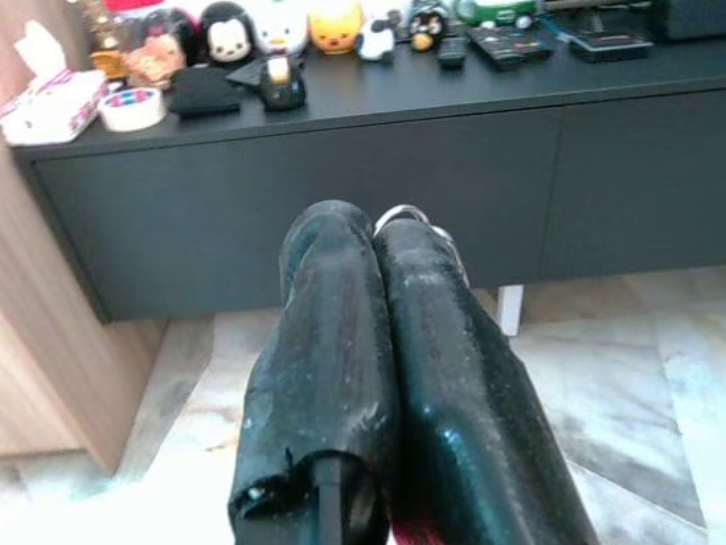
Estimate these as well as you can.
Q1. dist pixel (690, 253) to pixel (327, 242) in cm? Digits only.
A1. 102.8

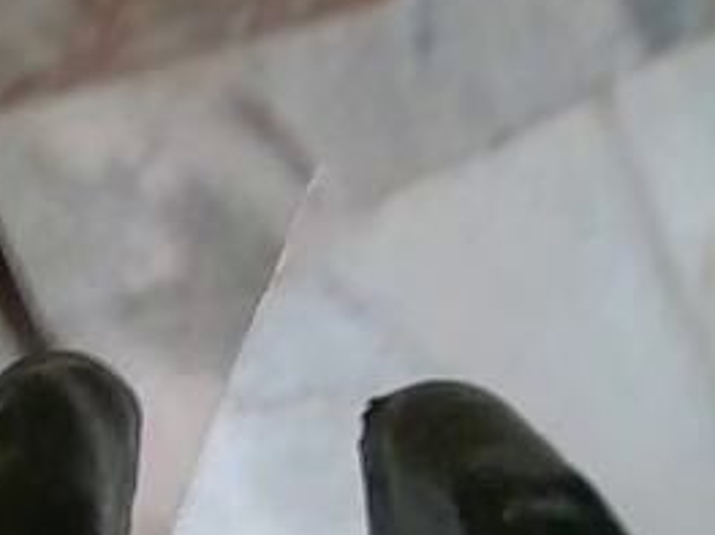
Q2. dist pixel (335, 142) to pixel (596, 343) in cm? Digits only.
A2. 21.5

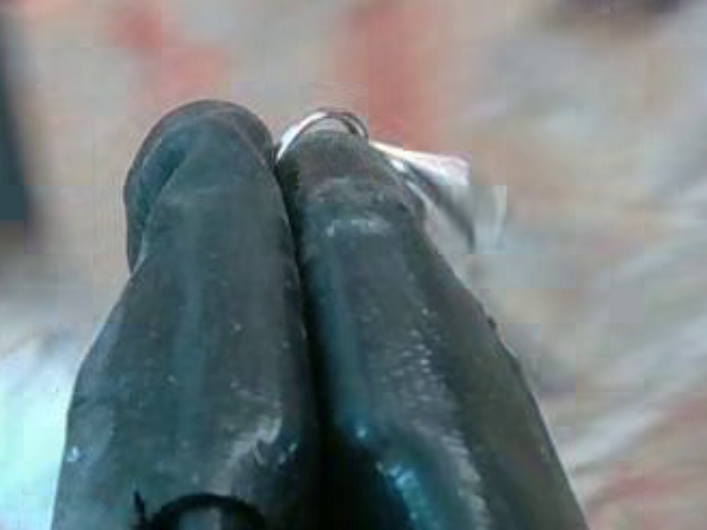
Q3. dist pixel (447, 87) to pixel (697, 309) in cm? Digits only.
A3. 15.2

